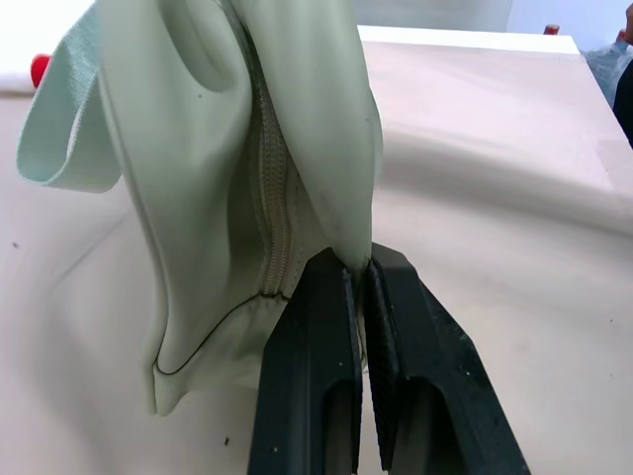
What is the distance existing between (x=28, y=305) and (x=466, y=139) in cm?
38.8

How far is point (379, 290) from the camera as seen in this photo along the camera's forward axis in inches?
2.79

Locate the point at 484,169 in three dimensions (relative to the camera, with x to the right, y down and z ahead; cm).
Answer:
(14.7, -6.0, 34.3)

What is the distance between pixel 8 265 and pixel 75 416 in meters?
0.147

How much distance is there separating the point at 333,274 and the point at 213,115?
3.9 centimetres

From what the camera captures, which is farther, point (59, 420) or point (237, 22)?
point (59, 420)

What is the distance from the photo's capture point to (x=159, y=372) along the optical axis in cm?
9.1

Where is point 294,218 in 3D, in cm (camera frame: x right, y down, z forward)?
(-0.6, -0.5, 9.6)

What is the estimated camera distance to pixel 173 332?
85 mm

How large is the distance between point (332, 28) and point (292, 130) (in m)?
0.020

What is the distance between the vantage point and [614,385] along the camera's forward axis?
0.189 m

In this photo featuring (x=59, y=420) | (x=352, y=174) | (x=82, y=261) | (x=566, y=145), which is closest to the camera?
(x=352, y=174)

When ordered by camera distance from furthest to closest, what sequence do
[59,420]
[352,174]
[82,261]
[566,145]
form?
[566,145] → [82,261] → [59,420] → [352,174]

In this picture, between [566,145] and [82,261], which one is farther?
[566,145]

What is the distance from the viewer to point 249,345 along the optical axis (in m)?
0.106

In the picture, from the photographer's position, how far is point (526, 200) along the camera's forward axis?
0.307 meters

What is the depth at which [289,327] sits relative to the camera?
0.216 ft

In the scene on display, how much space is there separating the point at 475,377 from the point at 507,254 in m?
0.223

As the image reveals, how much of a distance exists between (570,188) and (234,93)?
0.329 m

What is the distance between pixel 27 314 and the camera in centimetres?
23.6

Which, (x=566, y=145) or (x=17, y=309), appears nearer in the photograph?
(x=17, y=309)

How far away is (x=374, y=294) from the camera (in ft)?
0.235

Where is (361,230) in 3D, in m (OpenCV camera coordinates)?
(0.009, -0.001, 0.078)
